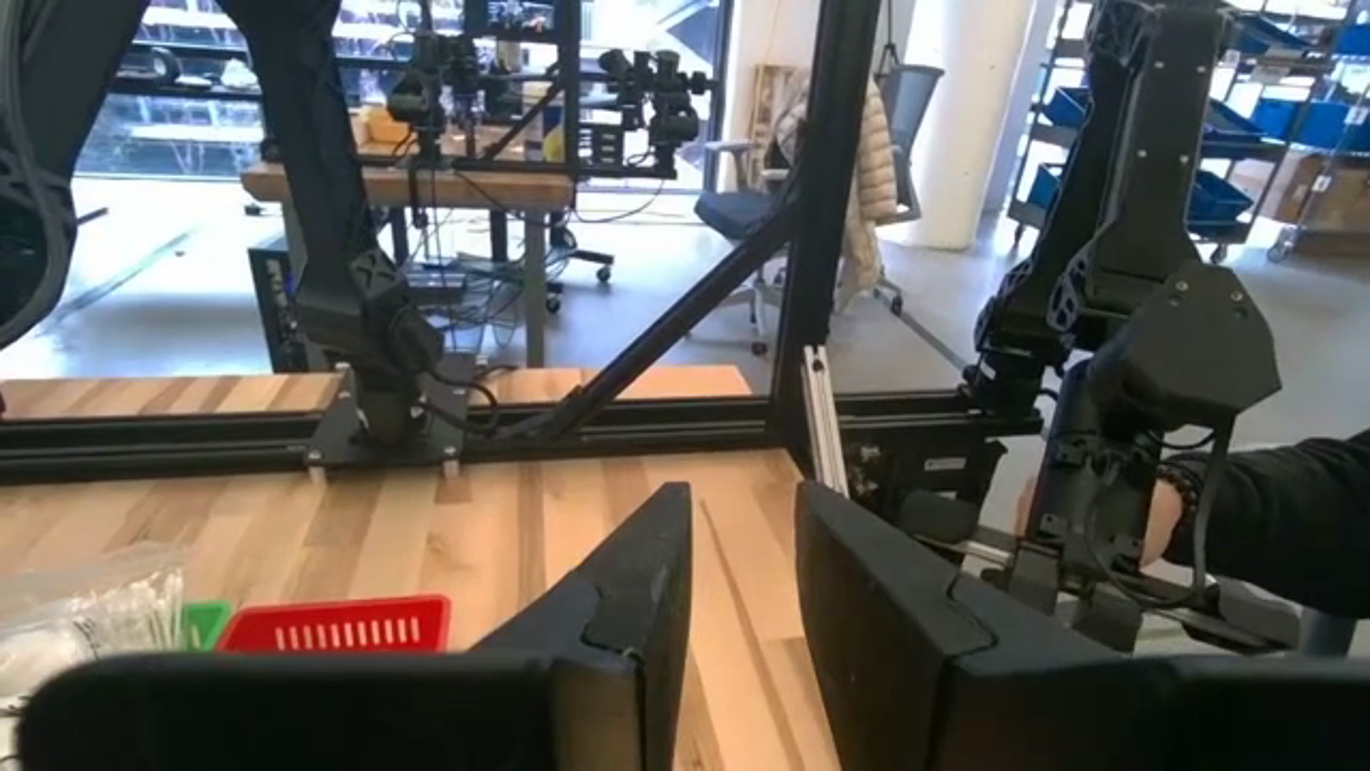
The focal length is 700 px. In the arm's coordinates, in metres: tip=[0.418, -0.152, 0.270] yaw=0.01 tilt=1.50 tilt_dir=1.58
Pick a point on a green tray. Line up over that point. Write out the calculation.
Green tray: pixel (206, 617)
Spot straight below the gripper: below the picture
Offset right in the picture ~ -0.258 m
Offset up in the picture ~ 0.194 m
Picture right, in the arm's axes = (cos(yaw), sin(yaw)) = (cos(0.01), sin(0.01)) = (1.000, 0.010)
Picture up, in the arm's axes = (-sin(yaw), cos(yaw)) = (-0.010, 1.000)
Move = offset right * picture right + offset up * picture up = -0.258 * (1.000, 0.010) + 0.194 * (-0.010, 1.000) = (-0.260, 0.191) m
New position = tip + move = (0.418, -0.152) + (-0.260, 0.191) = (0.158, 0.039) m
Length of the move = sqrt((-0.260)**2 + 0.191**2) = 0.323 m
Lined up before moving (within 0.02 m)? 0.323 >= 0.02, so no
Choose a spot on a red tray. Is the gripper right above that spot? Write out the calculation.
Red tray: pixel (392, 624)
Spot straight below the gripper: below the picture
Offset right in the picture ~ -0.164 m
Offset up in the picture ~ 0.207 m
Picture right, in the arm's axes = (cos(yaw), sin(yaw)) = (cos(0.01), sin(0.01)) = (1.000, 0.010)
Picture up, in the arm's axes = (-sin(yaw), cos(yaw)) = (-0.010, 1.000)
Move = offset right * picture right + offset up * picture up = -0.164 * (1.000, 0.010) + 0.207 * (-0.010, 1.000) = (-0.166, 0.205) m
New position = tip + move = (0.418, -0.152) + (-0.166, 0.205) = (0.252, 0.053) m
Length of the move = sqrt((-0.166)**2 + 0.205**2) = 0.264 m
Lined up (within 0.02 m)? 0.264 >= 0.02, so no
